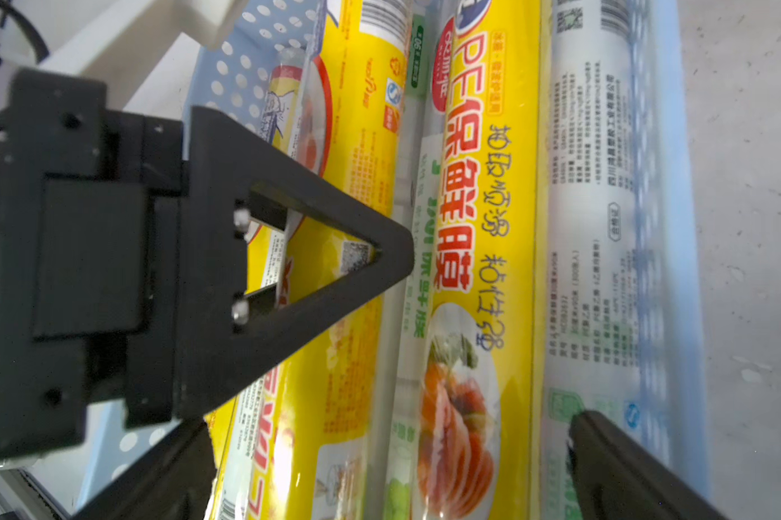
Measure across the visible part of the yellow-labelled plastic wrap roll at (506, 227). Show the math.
Physical size ≈ 3.7 cm
Opposite edges: (436, 225), (546, 229)
Size in the image = √((546 − 436)² + (229 − 225)²) = 110 px
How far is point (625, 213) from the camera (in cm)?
13.8
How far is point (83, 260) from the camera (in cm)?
7.7
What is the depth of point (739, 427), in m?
0.140
